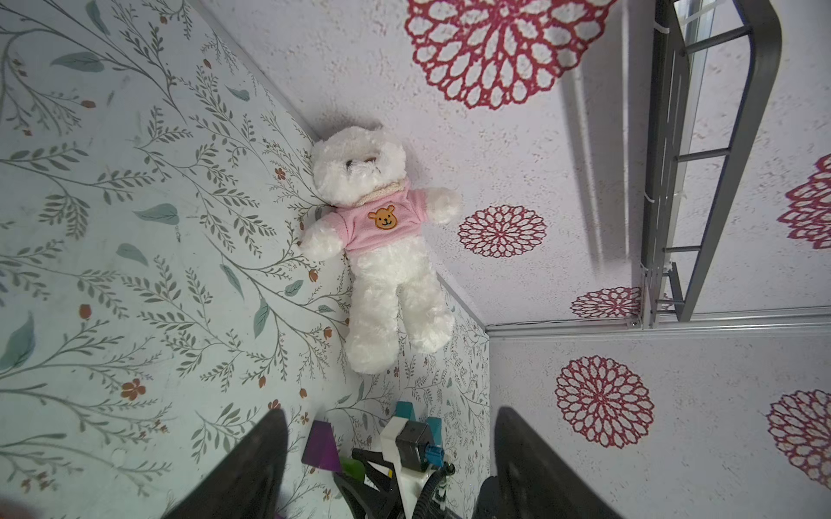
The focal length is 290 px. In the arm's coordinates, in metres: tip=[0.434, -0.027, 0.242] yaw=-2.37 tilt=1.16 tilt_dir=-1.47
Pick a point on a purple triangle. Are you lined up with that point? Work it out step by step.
Purple triangle: at (321, 456)
Spot straight below the gripper: (144, 388)
Gap right in the image ~ -0.025 m, ignoring height (the point only appears right of the landing spot because of the viewpoint)
Gap up in the image ~ -0.005 m
Image right, in the arm's axes = (cos(yaw), sin(yaw)) = (cos(-2.37), sin(-2.37)) = (-0.717, -0.697)
Image up, in the arm's axes = (-sin(yaw), cos(yaw)) = (0.697, -0.717)
Move = gap right * image right + gap up * image up = -0.025 * (-0.717, -0.697) + (-0.005) * (0.697, -0.717) = (0.014, 0.021) m
Goal = tip + move = (0.434, -0.027) + (0.014, 0.021) = (0.448, -0.006) m
Distance to move = sqrt(0.014**2 + 0.021**2) = 0.025 m
Lined up (within 0.02 m)? 0.025 >= 0.02, so no
